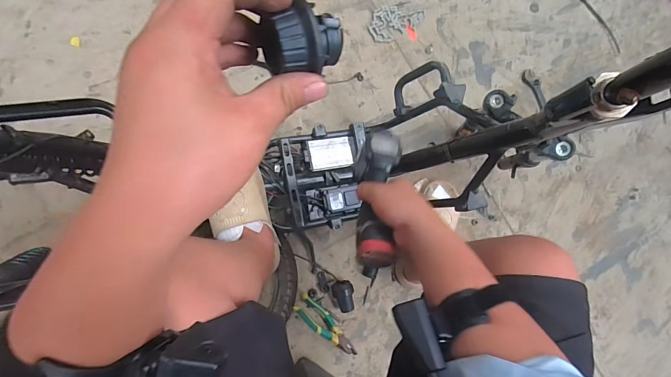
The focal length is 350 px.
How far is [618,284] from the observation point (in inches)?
39.29

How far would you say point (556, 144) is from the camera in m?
0.62

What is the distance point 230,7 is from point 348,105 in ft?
2.62

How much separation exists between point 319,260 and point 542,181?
0.67 meters

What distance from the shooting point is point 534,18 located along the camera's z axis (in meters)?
1.07

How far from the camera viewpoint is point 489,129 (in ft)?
1.88

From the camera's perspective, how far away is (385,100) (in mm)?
964

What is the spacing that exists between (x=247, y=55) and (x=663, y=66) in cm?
31.0

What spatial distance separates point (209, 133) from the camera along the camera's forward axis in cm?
17.2

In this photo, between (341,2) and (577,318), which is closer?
(577,318)

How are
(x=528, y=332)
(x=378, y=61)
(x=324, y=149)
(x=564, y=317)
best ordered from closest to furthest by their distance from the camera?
(x=528, y=332) < (x=564, y=317) < (x=324, y=149) < (x=378, y=61)

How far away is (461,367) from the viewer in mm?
315

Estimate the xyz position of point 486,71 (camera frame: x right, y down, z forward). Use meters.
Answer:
(0.433, -0.335, 1.027)

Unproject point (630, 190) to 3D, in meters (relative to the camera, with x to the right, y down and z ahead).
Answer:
(0.866, 0.006, 1.035)

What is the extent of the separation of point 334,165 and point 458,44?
540 millimetres

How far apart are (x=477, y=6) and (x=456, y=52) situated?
0.547 feet

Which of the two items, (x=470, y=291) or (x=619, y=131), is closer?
(x=470, y=291)

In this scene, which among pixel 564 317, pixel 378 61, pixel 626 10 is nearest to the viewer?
pixel 564 317

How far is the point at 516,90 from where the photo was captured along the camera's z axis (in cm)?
104.3

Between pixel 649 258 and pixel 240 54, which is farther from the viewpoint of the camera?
pixel 649 258

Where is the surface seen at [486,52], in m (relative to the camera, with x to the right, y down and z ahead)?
(0.438, -0.394, 1.037)

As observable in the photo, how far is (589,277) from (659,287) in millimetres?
221

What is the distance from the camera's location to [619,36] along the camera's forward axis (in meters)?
1.09
